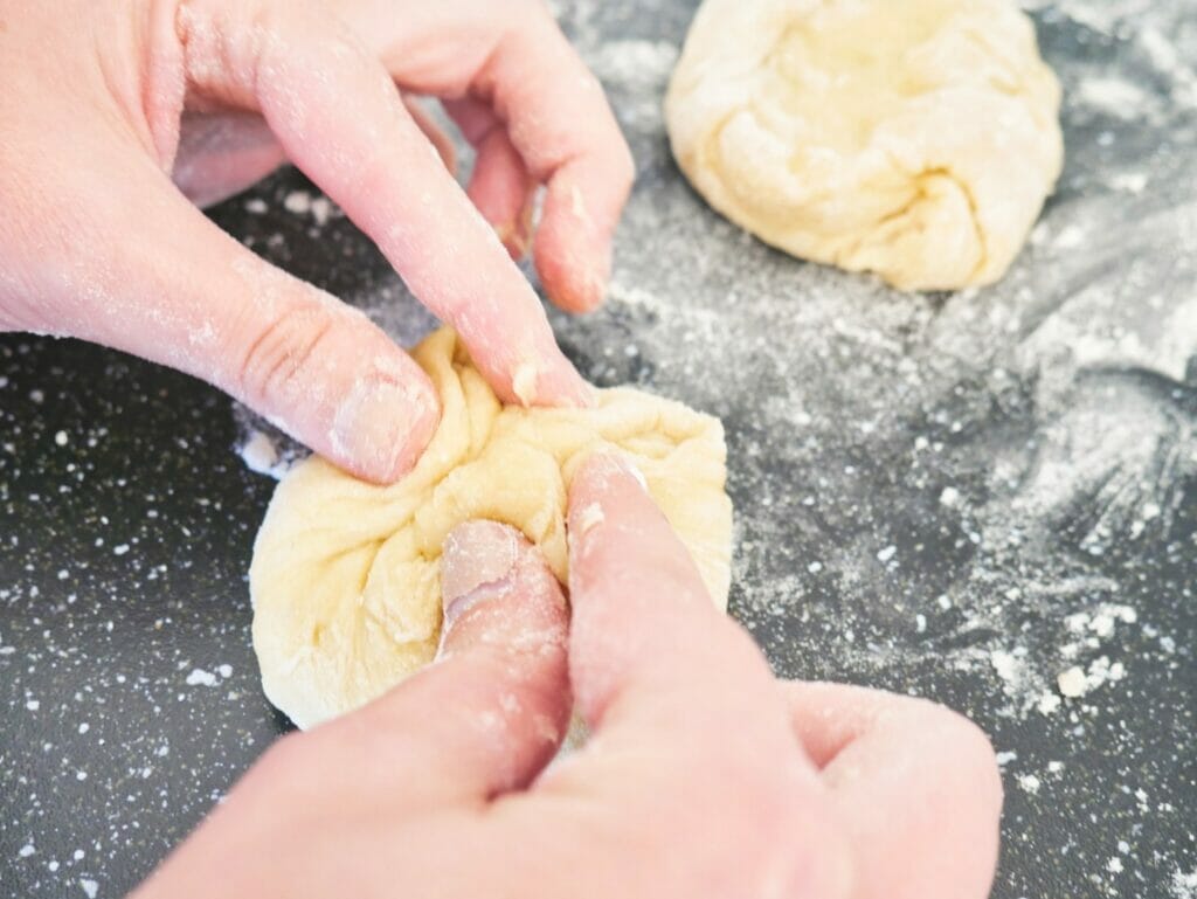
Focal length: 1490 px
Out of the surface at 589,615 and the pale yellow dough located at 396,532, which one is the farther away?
Probably the pale yellow dough located at 396,532.
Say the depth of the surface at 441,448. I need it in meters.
0.239 m, roughly.
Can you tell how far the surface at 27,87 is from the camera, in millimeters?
About 225 mm.
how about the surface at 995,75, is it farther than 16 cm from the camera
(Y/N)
Y.
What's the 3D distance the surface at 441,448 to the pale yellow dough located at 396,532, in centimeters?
~1.6 cm
